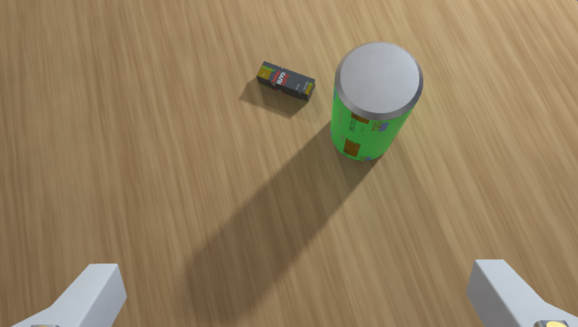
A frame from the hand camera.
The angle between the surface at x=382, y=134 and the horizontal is 90 degrees.
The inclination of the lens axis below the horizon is 75 degrees.
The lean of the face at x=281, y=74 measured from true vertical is 90 degrees.
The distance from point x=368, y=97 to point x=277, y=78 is 14.9 cm.
